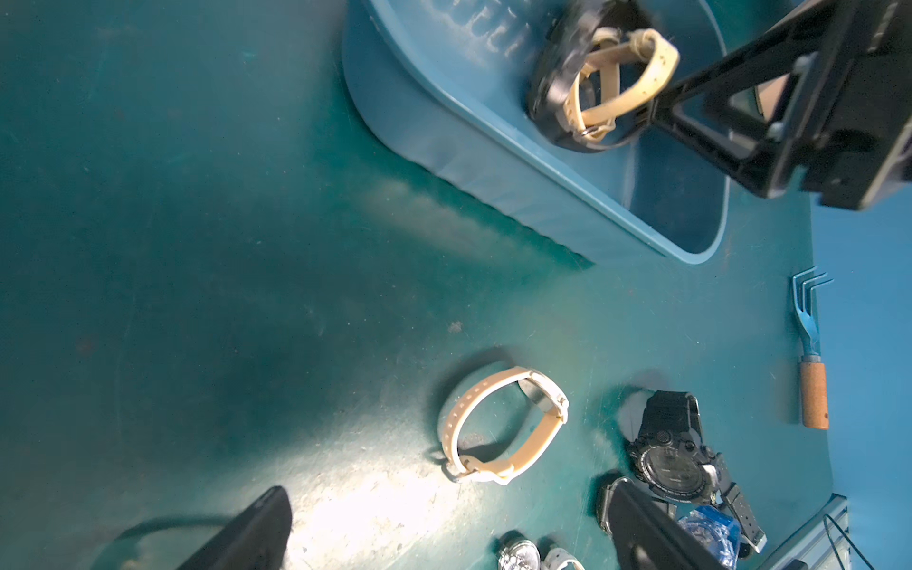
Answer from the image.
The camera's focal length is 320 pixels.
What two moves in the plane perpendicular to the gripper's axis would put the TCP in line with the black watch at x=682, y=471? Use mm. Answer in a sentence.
To center the black watch at x=682, y=471 on the tool axis, the gripper moves 160 mm to the right and 109 mm down.
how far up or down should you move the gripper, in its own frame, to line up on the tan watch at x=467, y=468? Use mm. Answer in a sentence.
The up/down offset of the tan watch at x=467, y=468 from the tool axis, in the gripper's own frame, is 58 mm down.
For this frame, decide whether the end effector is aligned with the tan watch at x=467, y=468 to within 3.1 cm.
No
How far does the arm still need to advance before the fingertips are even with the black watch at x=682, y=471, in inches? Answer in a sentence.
The gripper's remaining advance to be level with the black watch at x=682, y=471 is 3.3 in.
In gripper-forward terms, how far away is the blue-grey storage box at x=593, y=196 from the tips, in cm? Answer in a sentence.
The axial distance from the jaws to the blue-grey storage box at x=593, y=196 is 8.2 cm.
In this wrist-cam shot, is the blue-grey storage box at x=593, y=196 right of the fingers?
Yes
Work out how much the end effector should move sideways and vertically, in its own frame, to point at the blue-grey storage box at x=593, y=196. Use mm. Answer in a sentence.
To line the gripper up with the blue-grey storage box at x=593, y=196 in its own frame, it should move 63 mm to the right and 64 mm up.
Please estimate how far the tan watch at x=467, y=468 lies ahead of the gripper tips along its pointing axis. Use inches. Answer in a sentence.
In the gripper's forward direction, the gap from the tips to the tan watch at x=467, y=468 measures 1.9 in.
